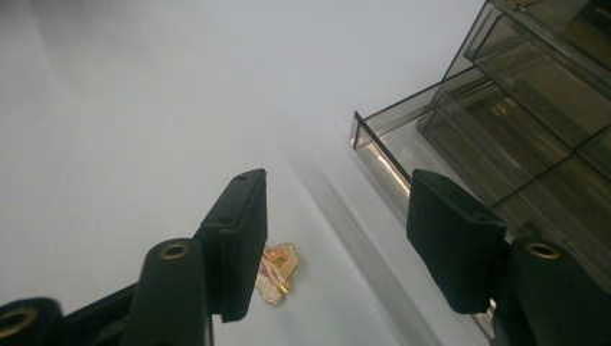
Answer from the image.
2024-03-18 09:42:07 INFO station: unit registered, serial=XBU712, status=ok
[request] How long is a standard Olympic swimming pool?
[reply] 50 metres
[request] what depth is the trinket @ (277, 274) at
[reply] Seen from the camera, the trinket @ (277, 274) lies at a depth of 17.2 cm.
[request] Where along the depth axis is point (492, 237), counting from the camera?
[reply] Measured from the camera, point (492, 237) is 6.7 cm away.
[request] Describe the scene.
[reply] A black two-fingered gripper reaches over a plain white surface. A small gold-coloured ornament lies near the left finger. On the right is a clear, smoky plastic organizer with an open compartment sticking out.
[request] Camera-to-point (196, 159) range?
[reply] Judging by eye, point (196, 159) is 21.7 cm from the camera.
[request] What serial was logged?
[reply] XBU712
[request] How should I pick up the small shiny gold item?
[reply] Close the fingers gently around its edges so its decorated surface isn't scratched or bent.
